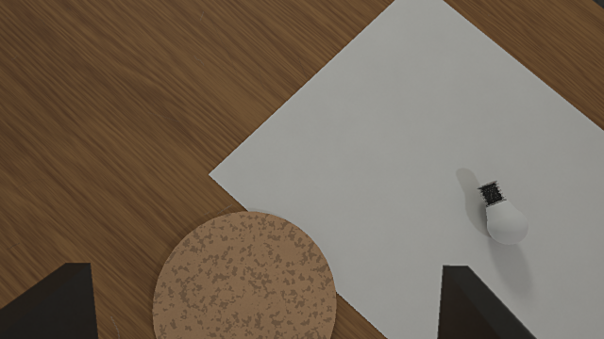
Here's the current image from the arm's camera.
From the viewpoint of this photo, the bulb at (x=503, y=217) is 24.8 cm away.
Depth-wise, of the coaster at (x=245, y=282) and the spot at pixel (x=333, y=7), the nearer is the coaster at (x=245, y=282).
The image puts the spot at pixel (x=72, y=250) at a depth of 21.6 cm.
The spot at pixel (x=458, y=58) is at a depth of 30.8 cm.
